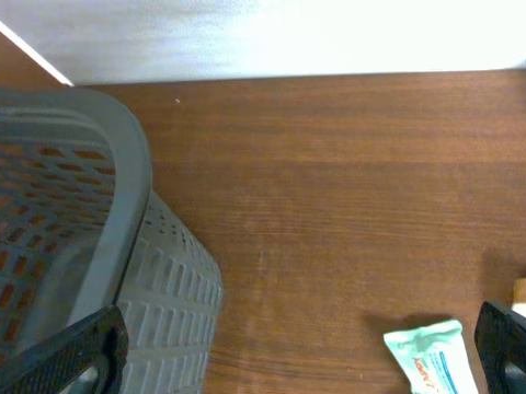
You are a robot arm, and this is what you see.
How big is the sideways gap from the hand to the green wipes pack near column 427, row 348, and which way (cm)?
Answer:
right by 12.6
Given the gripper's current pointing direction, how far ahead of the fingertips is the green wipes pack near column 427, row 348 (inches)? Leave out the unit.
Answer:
7.3
